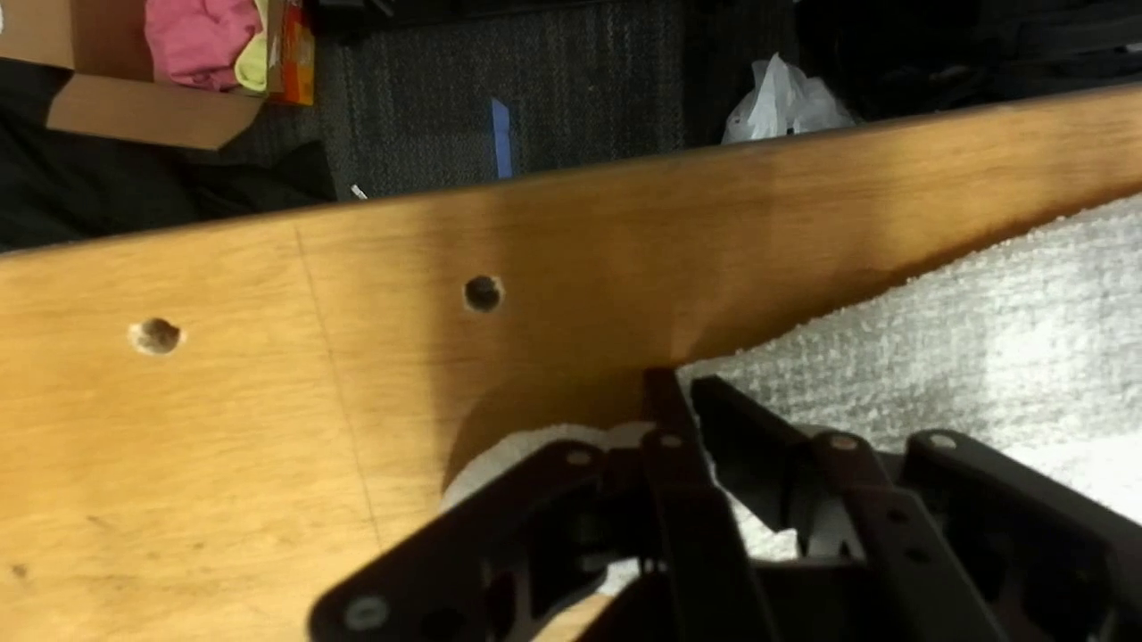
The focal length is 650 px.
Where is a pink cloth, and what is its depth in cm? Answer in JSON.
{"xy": [200, 29], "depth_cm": 86.4}
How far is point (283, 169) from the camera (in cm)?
99.7
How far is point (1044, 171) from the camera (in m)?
0.161
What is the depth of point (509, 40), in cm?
98.4
